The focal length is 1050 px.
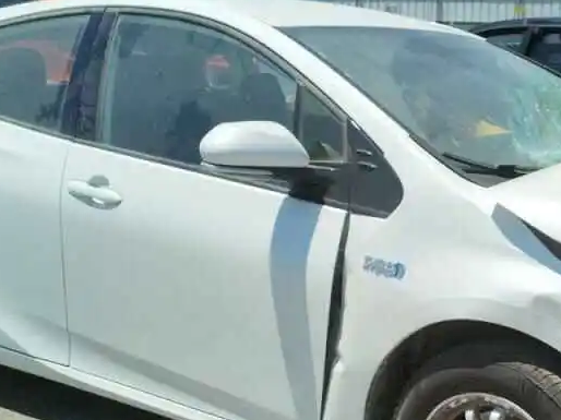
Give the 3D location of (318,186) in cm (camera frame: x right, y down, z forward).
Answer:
(12, -7, 328)

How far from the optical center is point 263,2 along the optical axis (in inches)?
162

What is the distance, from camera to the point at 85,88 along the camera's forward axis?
4048 mm

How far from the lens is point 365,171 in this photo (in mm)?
3196

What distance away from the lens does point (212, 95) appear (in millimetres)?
3712

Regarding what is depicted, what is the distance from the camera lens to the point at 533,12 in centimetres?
2477

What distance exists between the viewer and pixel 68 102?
4.09m

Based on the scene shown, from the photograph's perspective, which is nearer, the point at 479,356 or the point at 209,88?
the point at 479,356

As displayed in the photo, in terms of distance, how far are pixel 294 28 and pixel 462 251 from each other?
3.81 feet

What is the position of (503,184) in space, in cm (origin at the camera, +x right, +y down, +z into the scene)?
(65, -8, 304)

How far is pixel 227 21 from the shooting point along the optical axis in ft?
12.3

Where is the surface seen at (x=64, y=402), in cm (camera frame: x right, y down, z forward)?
(-93, 84, 472)

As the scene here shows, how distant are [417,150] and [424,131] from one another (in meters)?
0.15

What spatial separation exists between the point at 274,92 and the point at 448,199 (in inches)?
31.9

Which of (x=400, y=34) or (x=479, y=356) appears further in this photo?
(x=400, y=34)

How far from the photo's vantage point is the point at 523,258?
9.28 ft

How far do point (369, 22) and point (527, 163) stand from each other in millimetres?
1005

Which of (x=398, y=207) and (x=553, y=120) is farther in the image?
(x=553, y=120)

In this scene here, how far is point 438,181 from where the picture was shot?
305cm

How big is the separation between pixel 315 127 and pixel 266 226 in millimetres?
353

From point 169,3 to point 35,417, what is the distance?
1.82m
